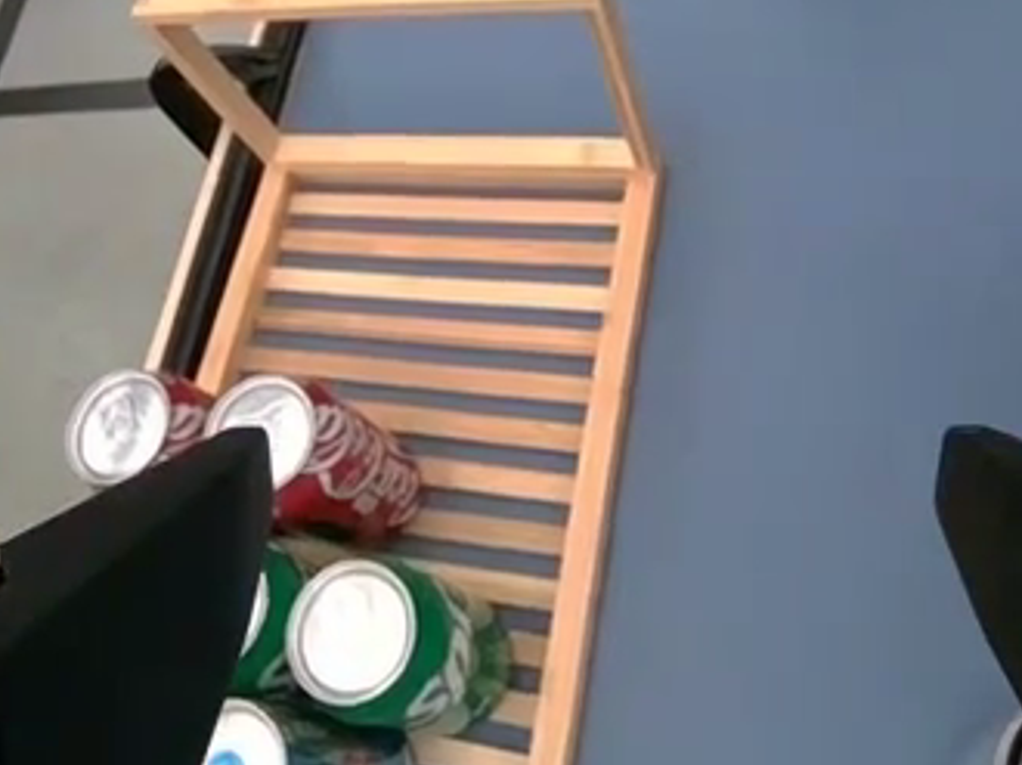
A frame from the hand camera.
Quick one: is the green can at x=397, y=645 under 42 mm wide?
a: Yes b: No
b: No
How distant is the red can at x=342, y=472 from the green can at x=397, y=645?
a: 43 mm b: 92 mm
b: 92 mm
What's the depth of the red can at x=342, y=472 in this frame?
a: 446 mm b: 218 mm c: 1876 mm d: 915 mm
a: 446 mm
